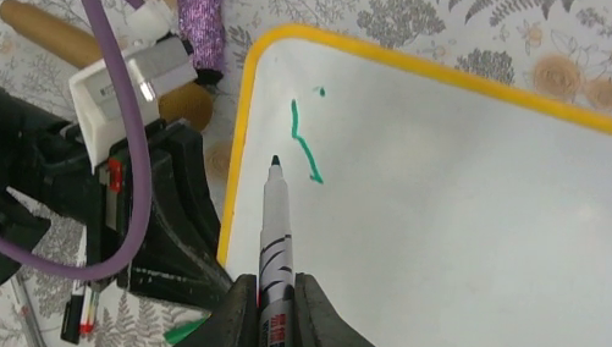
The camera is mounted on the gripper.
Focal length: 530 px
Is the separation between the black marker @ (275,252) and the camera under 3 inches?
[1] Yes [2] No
[2]
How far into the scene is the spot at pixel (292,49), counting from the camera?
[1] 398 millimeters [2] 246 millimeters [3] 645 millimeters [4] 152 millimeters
[2]
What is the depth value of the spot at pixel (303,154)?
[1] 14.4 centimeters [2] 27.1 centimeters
[2]
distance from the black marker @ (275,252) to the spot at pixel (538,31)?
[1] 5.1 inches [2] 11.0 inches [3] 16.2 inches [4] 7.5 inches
[3]
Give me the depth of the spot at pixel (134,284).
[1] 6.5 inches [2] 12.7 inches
[2]
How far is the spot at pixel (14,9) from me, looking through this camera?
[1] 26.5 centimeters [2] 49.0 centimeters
[2]
